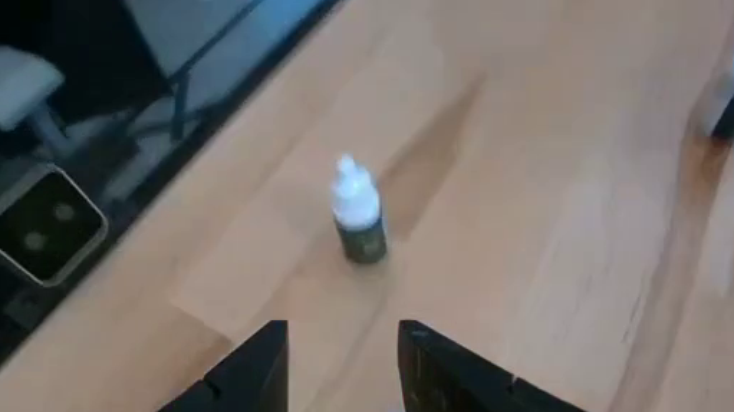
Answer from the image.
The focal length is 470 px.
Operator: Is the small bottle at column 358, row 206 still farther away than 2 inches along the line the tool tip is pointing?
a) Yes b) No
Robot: a) Yes
